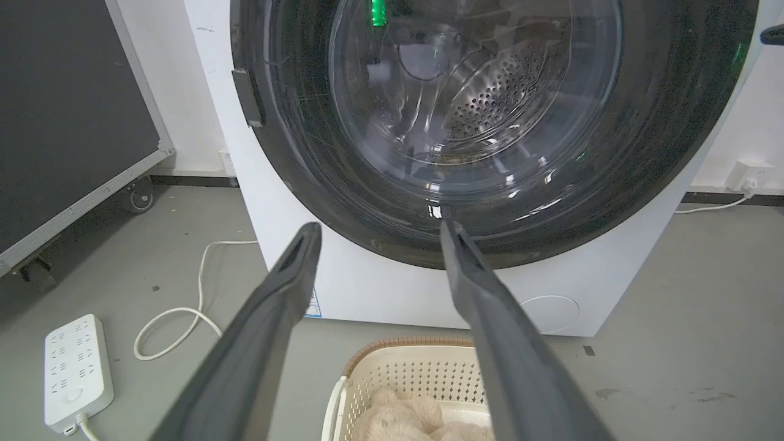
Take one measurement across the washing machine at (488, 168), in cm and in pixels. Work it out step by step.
Physical span ≈ 59.0 cm
Opposite edges: (234, 168), (697, 168)
Apparent span = 697 − 234 = 463 px
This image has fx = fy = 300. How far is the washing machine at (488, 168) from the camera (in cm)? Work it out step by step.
Depth = focal length × physical span / apparent span = 300 × 59.0 / 463 = 38.2 cm
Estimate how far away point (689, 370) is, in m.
0.521
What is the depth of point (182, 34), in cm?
83.7
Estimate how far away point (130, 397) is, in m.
0.515
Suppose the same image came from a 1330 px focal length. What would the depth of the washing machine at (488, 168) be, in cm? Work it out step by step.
Depth = focal length × physical span / apparent span = 1330 × 59.0 / 463 = 169.5 cm
